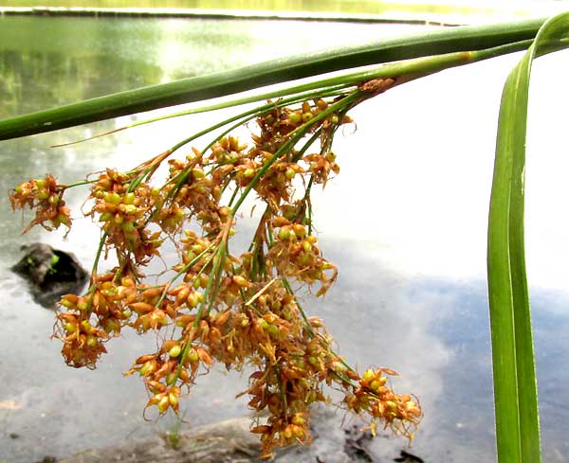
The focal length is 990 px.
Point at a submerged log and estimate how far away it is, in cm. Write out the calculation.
Location: (50, 273)
Endpoints: (21, 258), (82, 288)
Size in the image = sqrt((82 - 21)**2 + (288 - 258)**2) = 68 px
Real size ~ 13.0 cm
Distance = focal length * real size / size in the image = 990 * 13.0 / 68 = 189.3 cm
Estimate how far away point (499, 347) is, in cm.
61.9
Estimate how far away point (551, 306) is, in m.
1.838
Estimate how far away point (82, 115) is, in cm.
67.5
